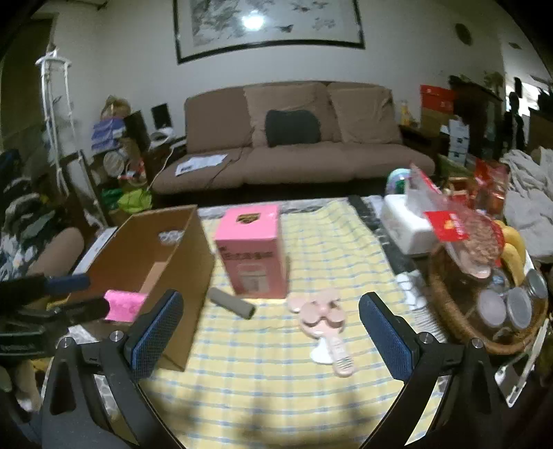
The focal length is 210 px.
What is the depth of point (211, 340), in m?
0.32
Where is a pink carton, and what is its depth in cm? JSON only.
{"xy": [248, 236], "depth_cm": 31.6}
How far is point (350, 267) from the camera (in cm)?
43.5
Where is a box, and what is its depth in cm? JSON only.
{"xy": [135, 261], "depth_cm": 42.8}
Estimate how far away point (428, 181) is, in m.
0.40
